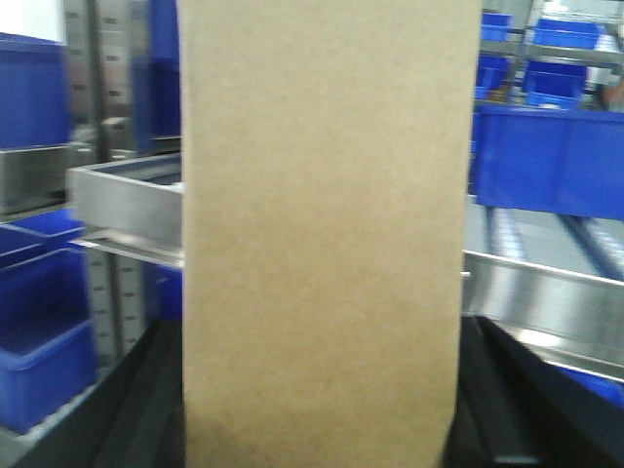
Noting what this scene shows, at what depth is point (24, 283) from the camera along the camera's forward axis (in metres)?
1.259

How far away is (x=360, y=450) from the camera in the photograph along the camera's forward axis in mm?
91

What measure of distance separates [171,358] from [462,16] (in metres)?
0.080

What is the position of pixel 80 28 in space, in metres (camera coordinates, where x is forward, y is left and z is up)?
(0.724, 0.346, 0.284)

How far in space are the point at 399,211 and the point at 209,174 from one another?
0.034 m

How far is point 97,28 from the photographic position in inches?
28.63

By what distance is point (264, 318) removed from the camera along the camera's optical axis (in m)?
0.087

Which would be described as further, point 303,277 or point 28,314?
point 28,314

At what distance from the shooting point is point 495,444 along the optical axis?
75 millimetres

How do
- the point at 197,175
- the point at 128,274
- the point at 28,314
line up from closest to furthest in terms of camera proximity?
the point at 197,175 → the point at 128,274 → the point at 28,314

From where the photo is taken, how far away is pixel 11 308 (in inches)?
48.79

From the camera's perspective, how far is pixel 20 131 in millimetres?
767

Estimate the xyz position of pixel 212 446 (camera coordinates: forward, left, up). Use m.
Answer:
(0.089, 0.018, -0.042)

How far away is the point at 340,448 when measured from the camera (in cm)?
9.0

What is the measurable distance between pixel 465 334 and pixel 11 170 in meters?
0.787

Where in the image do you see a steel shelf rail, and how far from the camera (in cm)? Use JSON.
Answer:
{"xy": [541, 293], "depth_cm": 51.5}

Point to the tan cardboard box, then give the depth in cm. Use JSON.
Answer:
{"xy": [322, 224], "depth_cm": 8.5}

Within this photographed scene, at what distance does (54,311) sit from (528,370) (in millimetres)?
1473

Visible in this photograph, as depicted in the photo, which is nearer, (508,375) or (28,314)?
(508,375)
